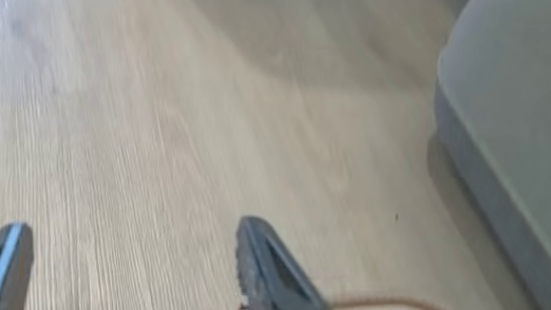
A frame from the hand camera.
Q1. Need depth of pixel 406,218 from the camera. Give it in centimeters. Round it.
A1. Around 68 cm.

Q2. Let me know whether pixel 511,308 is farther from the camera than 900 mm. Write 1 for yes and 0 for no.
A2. 0

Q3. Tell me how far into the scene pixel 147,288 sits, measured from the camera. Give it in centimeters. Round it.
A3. Around 55 cm.

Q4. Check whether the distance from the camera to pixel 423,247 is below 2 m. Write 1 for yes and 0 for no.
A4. 1

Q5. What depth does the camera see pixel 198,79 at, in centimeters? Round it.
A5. Around 76 cm.

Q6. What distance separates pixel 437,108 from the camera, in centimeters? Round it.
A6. Around 67 cm.

